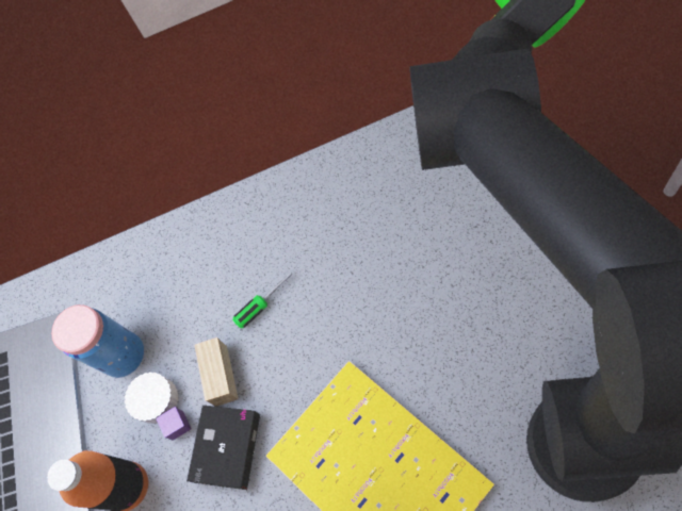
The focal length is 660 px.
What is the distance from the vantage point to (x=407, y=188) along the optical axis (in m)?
0.92

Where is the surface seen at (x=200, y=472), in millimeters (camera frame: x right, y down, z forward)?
(-165, 256, 781)

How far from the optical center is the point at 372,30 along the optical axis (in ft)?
6.44

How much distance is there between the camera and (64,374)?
87.6cm

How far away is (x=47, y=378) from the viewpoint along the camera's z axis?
87.7 cm

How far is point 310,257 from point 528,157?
18.23 inches

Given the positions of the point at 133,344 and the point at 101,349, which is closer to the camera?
the point at 101,349

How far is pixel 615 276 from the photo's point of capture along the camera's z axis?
36.7 centimetres

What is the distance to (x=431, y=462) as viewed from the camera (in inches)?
30.00

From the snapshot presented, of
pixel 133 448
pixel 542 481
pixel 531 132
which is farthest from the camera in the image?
pixel 133 448

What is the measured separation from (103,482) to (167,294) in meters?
0.28

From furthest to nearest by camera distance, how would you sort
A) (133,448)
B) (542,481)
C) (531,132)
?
1. (133,448)
2. (542,481)
3. (531,132)

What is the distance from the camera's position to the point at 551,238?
0.45 meters

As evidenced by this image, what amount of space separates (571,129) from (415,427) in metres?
1.20

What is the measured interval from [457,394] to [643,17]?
149.3 centimetres

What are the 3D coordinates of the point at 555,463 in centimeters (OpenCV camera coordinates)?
(20.7, 20.1, 63.8)

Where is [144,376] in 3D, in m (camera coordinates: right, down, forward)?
(-0.250, 0.154, 0.841)

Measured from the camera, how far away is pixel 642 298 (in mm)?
348

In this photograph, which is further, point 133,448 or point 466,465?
point 133,448

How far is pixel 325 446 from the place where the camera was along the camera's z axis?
78.8 centimetres

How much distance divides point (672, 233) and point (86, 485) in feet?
2.01

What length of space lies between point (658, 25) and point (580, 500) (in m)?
1.54
